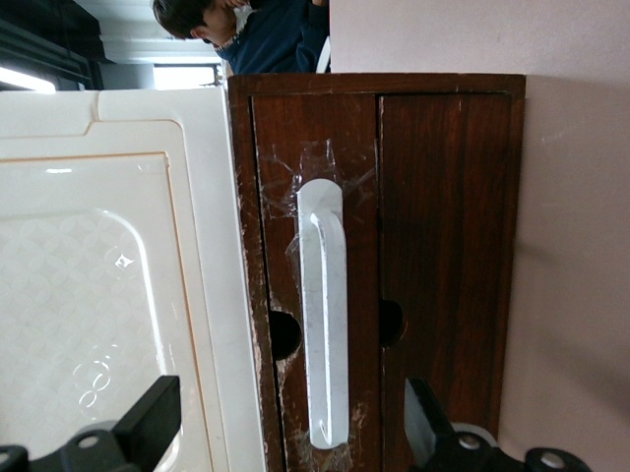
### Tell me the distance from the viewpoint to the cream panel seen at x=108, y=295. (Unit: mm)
Roughly 245mm.

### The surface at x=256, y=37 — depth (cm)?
128.7cm, roughly.

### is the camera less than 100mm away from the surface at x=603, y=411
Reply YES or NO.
NO

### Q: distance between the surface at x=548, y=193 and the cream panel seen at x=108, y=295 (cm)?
That's roughly 30.2cm.

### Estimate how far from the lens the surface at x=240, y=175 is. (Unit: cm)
Depth: 23.8cm.

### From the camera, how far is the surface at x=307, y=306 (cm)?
The depth is 26.3cm.

